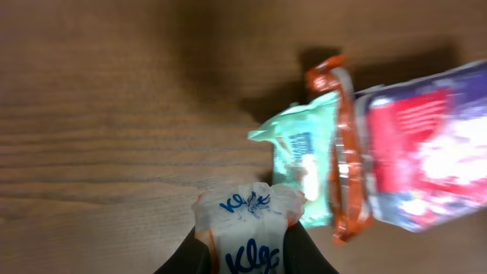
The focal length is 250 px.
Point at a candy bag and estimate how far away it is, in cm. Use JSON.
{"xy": [246, 214], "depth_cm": 7.8}
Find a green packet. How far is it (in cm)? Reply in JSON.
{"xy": [300, 129], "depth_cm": 19.9}
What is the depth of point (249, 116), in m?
0.231
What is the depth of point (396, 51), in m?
0.248
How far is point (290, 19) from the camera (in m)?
0.228
